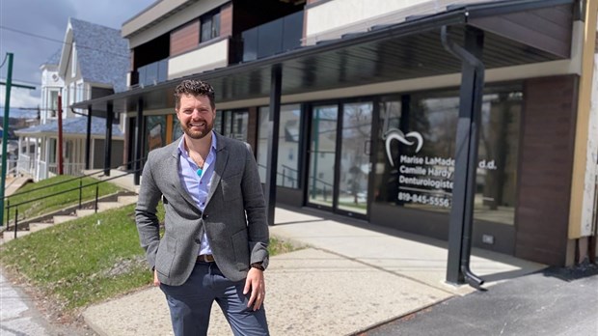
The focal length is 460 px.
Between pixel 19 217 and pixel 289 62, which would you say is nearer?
pixel 289 62

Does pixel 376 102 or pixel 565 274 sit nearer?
pixel 565 274

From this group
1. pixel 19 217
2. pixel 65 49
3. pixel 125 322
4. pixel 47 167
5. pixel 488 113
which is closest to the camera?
pixel 125 322

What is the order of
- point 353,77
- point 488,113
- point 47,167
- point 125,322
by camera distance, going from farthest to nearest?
point 47,167 → point 353,77 → point 488,113 → point 125,322

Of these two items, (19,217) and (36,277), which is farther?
(19,217)

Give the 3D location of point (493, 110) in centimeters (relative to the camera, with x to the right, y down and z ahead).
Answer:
(300, -89, 718)

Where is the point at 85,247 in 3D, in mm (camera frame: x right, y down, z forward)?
(-3595, 1339, 7824)

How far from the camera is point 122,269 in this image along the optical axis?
6242mm

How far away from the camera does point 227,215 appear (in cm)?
235

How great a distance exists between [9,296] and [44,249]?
7.96 feet

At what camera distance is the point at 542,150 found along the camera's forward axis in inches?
256

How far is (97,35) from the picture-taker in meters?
30.5

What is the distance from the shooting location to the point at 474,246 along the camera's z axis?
7.31 m

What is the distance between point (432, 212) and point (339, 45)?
342 centimetres

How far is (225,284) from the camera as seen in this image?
235 cm

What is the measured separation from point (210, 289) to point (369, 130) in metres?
7.36

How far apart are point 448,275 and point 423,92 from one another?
12.9 ft

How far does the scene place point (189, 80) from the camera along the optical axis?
2.34 meters

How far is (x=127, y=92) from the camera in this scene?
13984 mm

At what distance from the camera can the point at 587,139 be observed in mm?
6492

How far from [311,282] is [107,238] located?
4690mm

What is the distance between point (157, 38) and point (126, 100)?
455 cm

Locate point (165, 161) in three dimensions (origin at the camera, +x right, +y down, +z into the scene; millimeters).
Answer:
(-692, -32, 2408)
